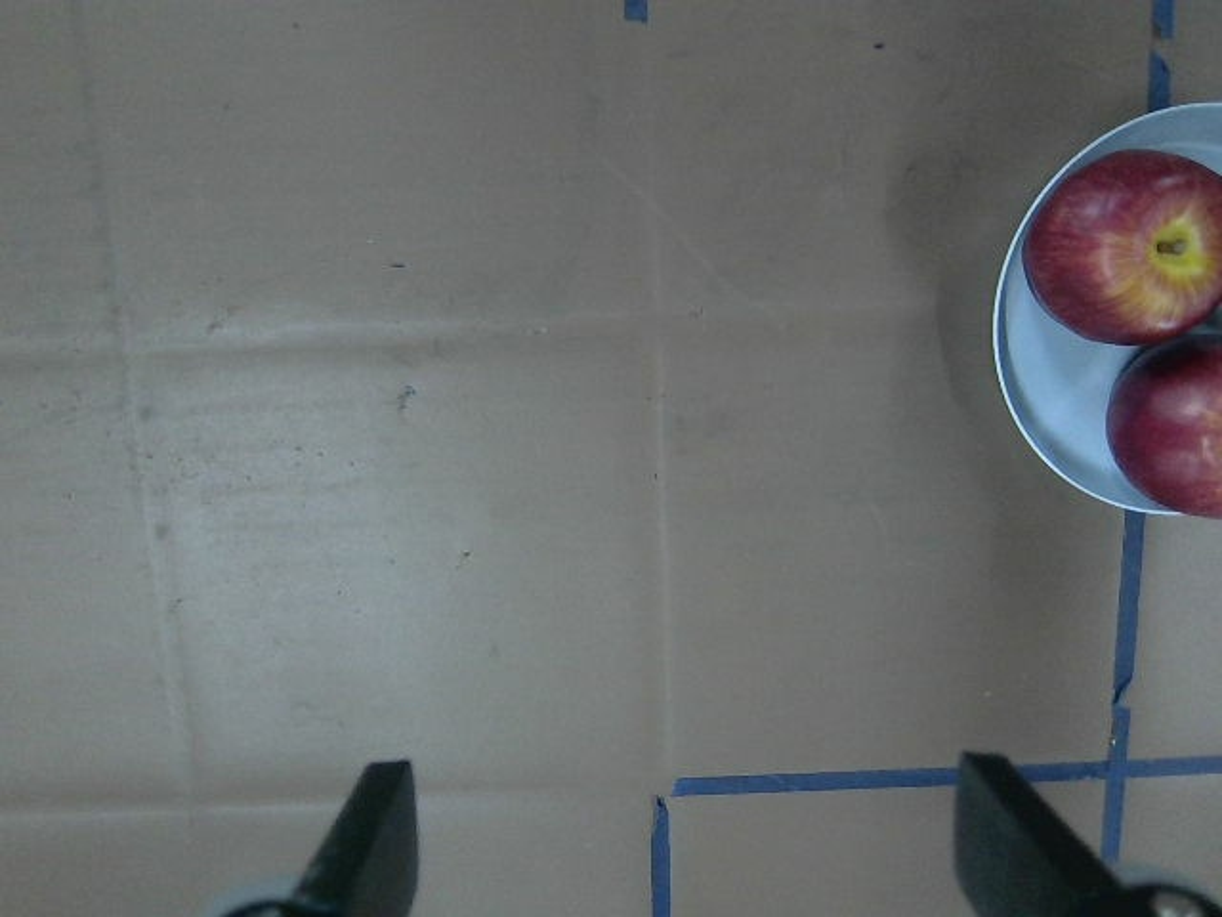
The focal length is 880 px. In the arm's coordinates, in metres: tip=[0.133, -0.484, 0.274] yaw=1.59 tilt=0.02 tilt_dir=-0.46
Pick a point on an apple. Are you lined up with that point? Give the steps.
Apple: pixel (1121, 249)
Going straight down, the gripper lands at: (647, 515)
Offset right in the picture: about 0.185 m
Offset up in the picture: about 0.116 m
Picture right, in the arm's axes = (cos(yaw), sin(yaw)) = (cos(1.59), sin(1.59)) = (-0.019, 1.000)
Picture up, in the arm's axes = (-sin(yaw), cos(yaw)) = (-1.000, -0.019)
Move = offset right * picture right + offset up * picture up = 0.185 * (-0.019, 1.000) + 0.116 * (-1.000, -0.019) = (-0.120, 0.183) m
New position = tip + move = (0.133, -0.484) + (-0.120, 0.183) = (0.013, -0.301) m
Length of the move = sqrt((-0.120)^2 + 0.183^2) = 0.219 m
Lined up (within 0.02 m)? 0.219 >= 0.02, so no
